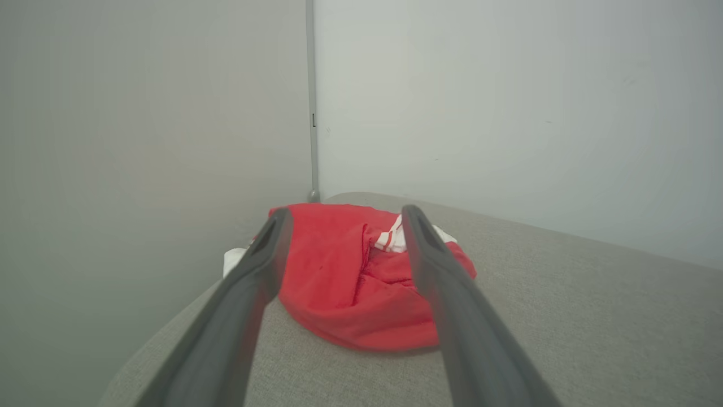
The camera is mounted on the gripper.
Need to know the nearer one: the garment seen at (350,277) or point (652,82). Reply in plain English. The nearer to the camera, of the garment seen at (350,277) and point (652,82), is the garment seen at (350,277).
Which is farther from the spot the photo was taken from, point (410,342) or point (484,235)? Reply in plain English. Between point (410,342) and point (484,235), the greater distance from the camera belongs to point (484,235).
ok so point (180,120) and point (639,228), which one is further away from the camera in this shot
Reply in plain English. Between point (180,120) and point (639,228), the one lying at greater depth is point (639,228).
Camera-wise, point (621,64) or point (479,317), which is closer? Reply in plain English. When point (621,64) and point (479,317) are compared by distance to the camera, the closer is point (479,317).
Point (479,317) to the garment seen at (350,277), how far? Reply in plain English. As the crow flies, point (479,317) to the garment seen at (350,277) is 9.0 inches.
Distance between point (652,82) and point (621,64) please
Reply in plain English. The 3D distance between point (652,82) and point (621,64) comes to 2.5 inches.
